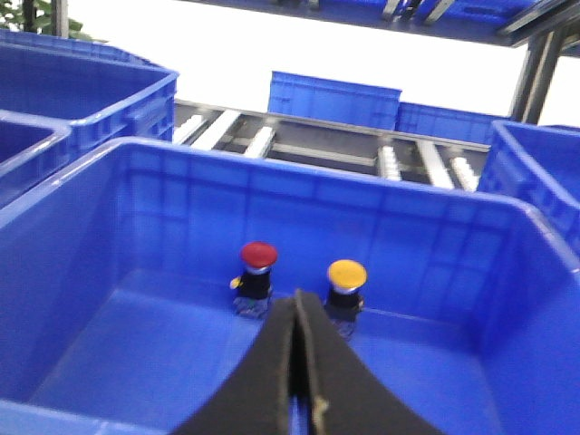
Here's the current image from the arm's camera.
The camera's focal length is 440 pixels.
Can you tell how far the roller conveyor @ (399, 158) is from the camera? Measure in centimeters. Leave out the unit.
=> 100.5
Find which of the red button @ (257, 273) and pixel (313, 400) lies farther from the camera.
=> red button @ (257, 273)
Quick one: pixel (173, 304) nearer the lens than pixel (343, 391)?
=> No
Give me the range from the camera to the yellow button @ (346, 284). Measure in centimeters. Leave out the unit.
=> 41.5
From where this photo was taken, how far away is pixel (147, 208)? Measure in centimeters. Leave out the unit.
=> 46.6
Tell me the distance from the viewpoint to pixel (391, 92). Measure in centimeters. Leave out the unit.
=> 117.8
